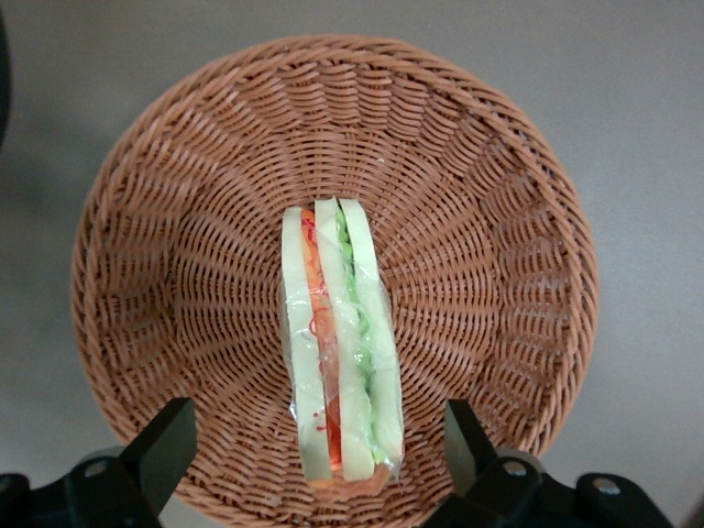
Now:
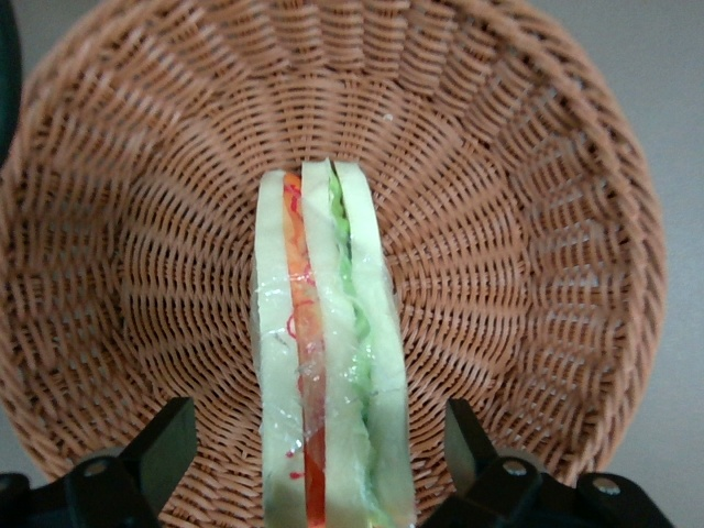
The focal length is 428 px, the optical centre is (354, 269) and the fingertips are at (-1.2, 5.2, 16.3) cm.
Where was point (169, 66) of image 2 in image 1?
[211, 132]
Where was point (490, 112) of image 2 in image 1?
[459, 155]
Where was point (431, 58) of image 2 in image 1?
[411, 116]
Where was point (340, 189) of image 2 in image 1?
[345, 221]
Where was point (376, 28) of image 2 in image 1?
[368, 96]
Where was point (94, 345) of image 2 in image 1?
[156, 348]
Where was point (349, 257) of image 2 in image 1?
[353, 274]
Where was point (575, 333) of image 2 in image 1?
[535, 326]
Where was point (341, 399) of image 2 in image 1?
[349, 377]
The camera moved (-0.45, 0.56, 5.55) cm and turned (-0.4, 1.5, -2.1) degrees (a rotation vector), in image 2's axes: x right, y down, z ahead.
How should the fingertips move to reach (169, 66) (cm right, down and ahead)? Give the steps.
Same point in image 1: (211, 132)
Lens distortion: small
Corrected for the turn = (211, 132) rotated by (0.4, -1.5, 2.1) degrees = (203, 122)
Parallax in y = 122 - 66 = 56 px
Pixels from centre = 122 - 269 = -147 px
Depth = (focal length × move down - pixels from centre × move ahead) / parallax = (428 × 0.56 - (-147) × 5.55) / 56 = (239.68 - (-815.85)) / 56 = 1055.53 / 56 = 18.8 cm
Right of the camera = (x - centre x) × depth / focal length = (169 - 354) × 18.8 / 428 = -8.1 cm
Down from the camera = (y - centre y) × depth / focal length = (66 - 269) × 18.8 / 428 = -8.9 cm
From the fingertips = (right, down, depth) - fingertips = (-8.1, -8.9, 18.8) - (-1.2, 5.2, 16.3) = (-6.9, -14.1, 2.5) cm
Between the fingers? no
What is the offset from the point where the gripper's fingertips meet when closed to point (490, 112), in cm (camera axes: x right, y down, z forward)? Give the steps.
Same point in image 1: (459, 155)
Lens distortion: small
Corrected for the turn = (459, 155) rotated by (0.4, -1.5, 2.1) degrees = (452, 156)
Parallax in y = 156 - 112 = 44 px
Pixels from centre = 156 - 269 = -113 px
Depth = (focal length × move down - pixels from centre × move ahead) / parallax = (428 × 0.56 - (-113) × 5.55) / 44 = (239.68 - (-627.15)) / 44 = 866.83 / 44 = 19.7 cm
Right of the camera = (x - centre x) × depth / focal length = (490 - 354) × 19.7 / 428 = 6.3 cm
Down from the camera = (y - centre y) × depth / focal length = (112 - 269) × 19.7 / 428 = -7.2 cm
From the fingertips = (right, down, depth) - fingertips = (6.3, -7.2, 19.7) - (-1.2, 5.2, 16.3) = (7.5, -12.4, 3.4) cm
Between the fingers? no
